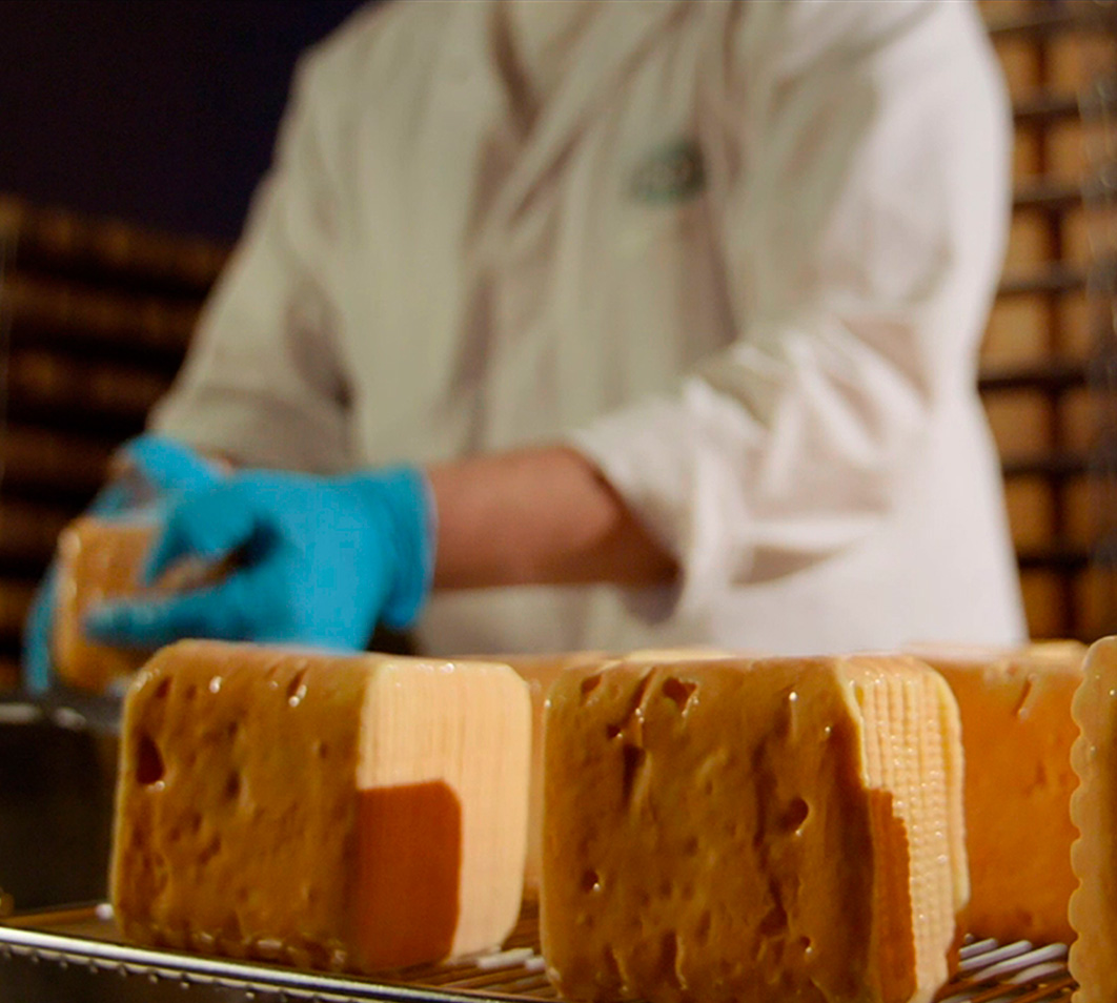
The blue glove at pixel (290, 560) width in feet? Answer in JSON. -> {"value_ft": 0.3}
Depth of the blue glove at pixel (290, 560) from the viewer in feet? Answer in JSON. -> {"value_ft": 4.4}
